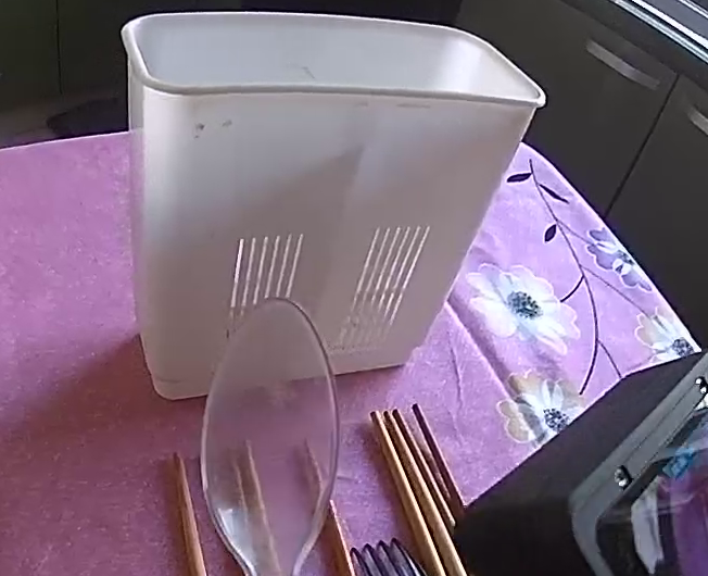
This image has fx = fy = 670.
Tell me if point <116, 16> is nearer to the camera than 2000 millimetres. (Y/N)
Y
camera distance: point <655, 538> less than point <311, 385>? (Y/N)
Y
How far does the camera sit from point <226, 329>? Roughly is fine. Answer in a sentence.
The camera is 263 millimetres from point <226, 329>.
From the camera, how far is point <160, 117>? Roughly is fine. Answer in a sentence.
Its depth is about 187 millimetres.
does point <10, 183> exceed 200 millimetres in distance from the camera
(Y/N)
Y
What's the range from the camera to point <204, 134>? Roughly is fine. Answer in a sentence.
Its depth is about 193 millimetres.
